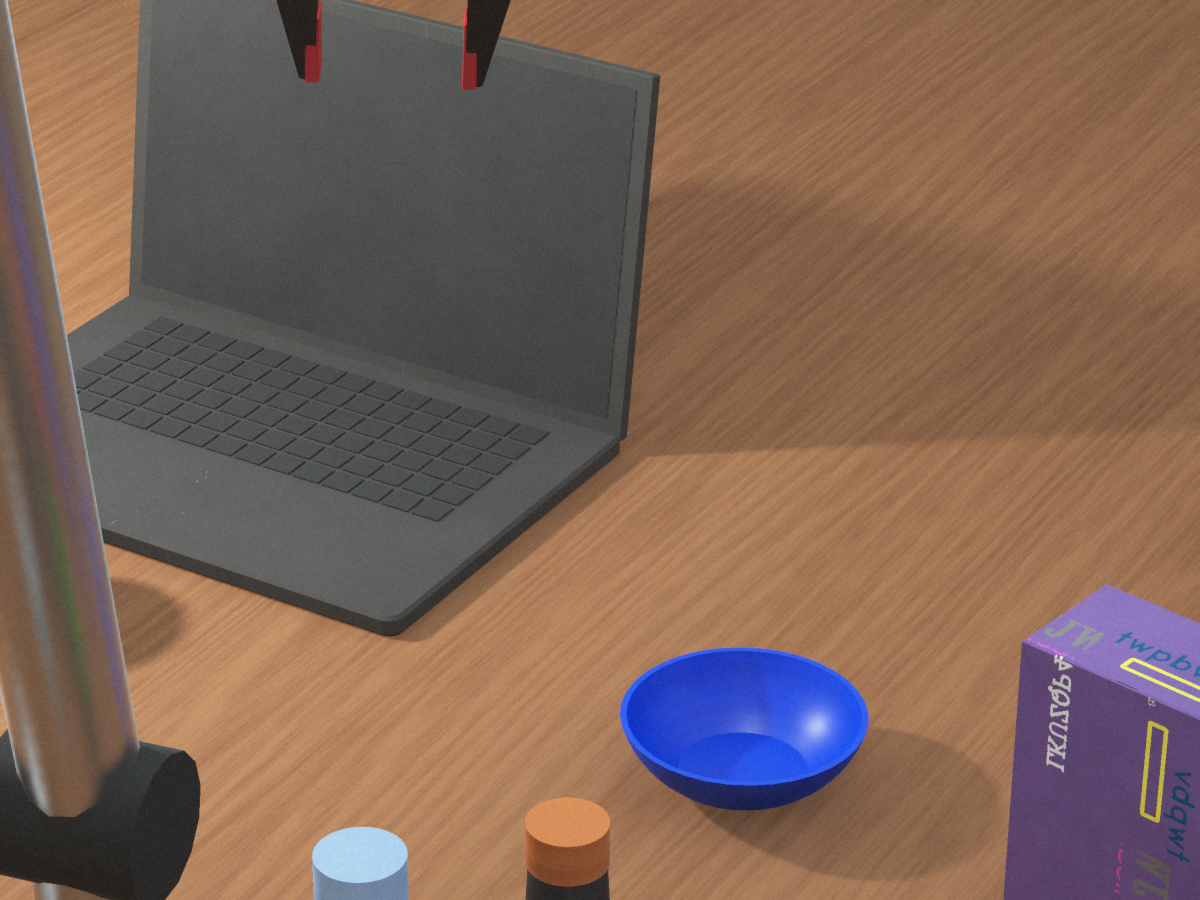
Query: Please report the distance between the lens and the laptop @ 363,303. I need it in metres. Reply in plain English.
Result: The laptop @ 363,303 has a depth from the camera of 2.03 metres.
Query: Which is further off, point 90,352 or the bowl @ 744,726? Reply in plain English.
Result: Between point 90,352 and the bowl @ 744,726, the one lying at greater depth is point 90,352.
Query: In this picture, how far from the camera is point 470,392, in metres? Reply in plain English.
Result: Along the camera's viewing axis, point 470,392 is 2.01 metres out.
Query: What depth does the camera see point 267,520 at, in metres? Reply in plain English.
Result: Looking through the camera, point 267,520 is about 1.89 metres away.
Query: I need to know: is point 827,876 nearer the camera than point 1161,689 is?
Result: no
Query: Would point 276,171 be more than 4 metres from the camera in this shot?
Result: no
